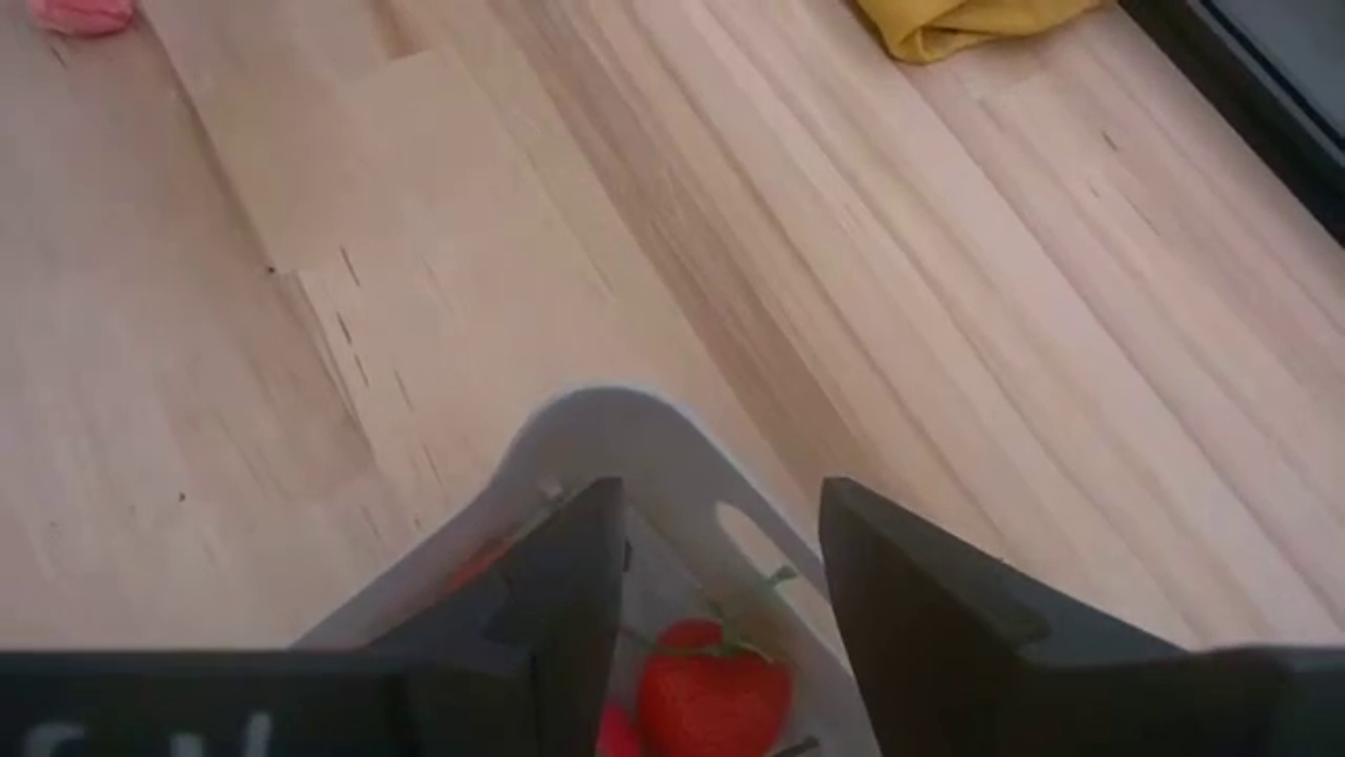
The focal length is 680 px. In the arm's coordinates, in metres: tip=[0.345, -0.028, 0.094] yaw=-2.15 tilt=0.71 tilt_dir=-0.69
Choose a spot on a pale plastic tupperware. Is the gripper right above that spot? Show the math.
Pale plastic tupperware: pixel (610, 430)
Going straight down, the gripper lands at: (669, 554)
Gap right in the image: about -0.020 m
Gap up in the image: about 0.019 m
Image right, in the arm's axes = (cos(yaw), sin(yaw)) = (cos(-2.15), sin(-2.15)) = (-0.547, -0.837)
Image up, in the arm's axes = (-sin(yaw), cos(yaw)) = (0.837, -0.547)
Move = gap right * image right + gap up * image up = -0.020 * (-0.547, -0.837) + 0.019 * (0.837, -0.547) = (0.027, 0.006) m
Goal = tip + move = (0.345, -0.028) + (0.027, 0.006) = (0.372, -0.022) m
Length of the move = sqrt(0.027^2 + 0.006^2) = 0.028 m
Lined up (within 0.02 m)? 0.028 >= 0.02, so no
